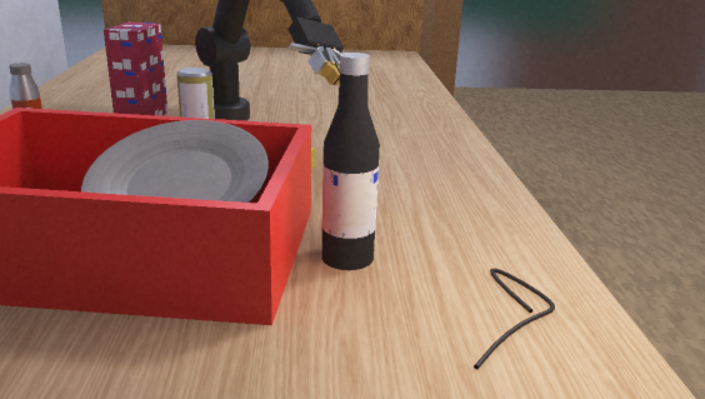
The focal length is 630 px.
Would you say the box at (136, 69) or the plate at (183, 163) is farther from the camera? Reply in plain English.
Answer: The box, by depth.
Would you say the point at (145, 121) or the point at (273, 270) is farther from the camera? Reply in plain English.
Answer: The point at (145, 121), by depth.
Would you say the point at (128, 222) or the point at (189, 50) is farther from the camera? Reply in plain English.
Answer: The point at (189, 50), by depth.
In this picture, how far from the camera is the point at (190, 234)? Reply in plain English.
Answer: Maybe 569 mm.
